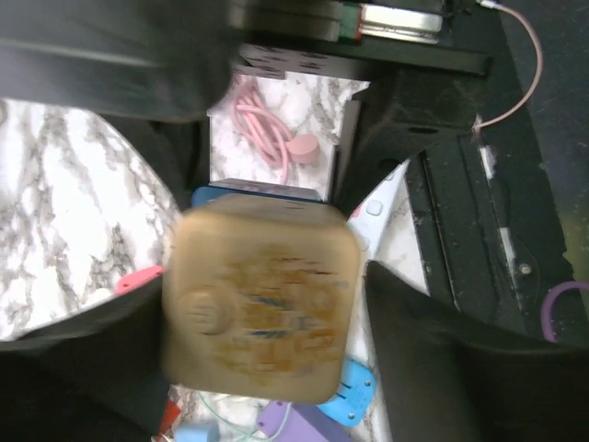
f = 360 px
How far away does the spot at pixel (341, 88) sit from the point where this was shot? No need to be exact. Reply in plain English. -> Along the camera's viewing axis, the spot at pixel (341, 88) is 46 centimeters out.
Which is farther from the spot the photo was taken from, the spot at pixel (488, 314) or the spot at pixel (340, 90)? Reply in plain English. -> Between the spot at pixel (488, 314) and the spot at pixel (340, 90), the one lying at greater depth is the spot at pixel (340, 90).
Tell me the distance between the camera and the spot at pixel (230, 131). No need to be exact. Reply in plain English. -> Looking through the camera, the spot at pixel (230, 131) is about 47 centimeters away.
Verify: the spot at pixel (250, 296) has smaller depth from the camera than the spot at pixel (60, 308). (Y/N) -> Y
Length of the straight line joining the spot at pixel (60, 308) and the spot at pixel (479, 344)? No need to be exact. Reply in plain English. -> The Euclidean distance from the spot at pixel (60, 308) to the spot at pixel (479, 344) measures 55 centimeters.
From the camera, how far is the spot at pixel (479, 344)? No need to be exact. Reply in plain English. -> The distance between the lens and the spot at pixel (479, 344) is 6 centimeters.
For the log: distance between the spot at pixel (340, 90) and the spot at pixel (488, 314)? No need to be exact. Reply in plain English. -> Straight-line distance, the spot at pixel (340, 90) to the spot at pixel (488, 314): 32 centimeters.
